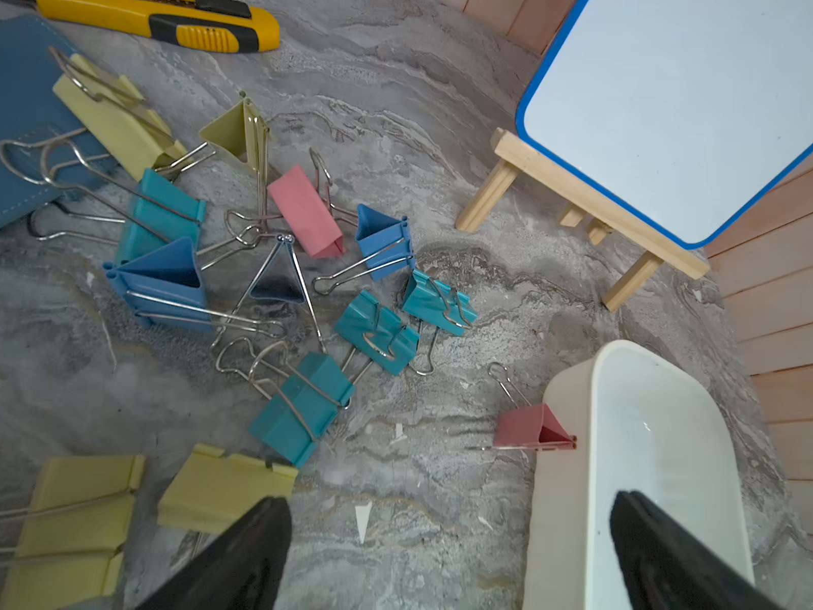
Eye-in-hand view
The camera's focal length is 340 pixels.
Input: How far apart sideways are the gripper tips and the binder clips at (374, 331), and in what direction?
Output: 0.046 metres left
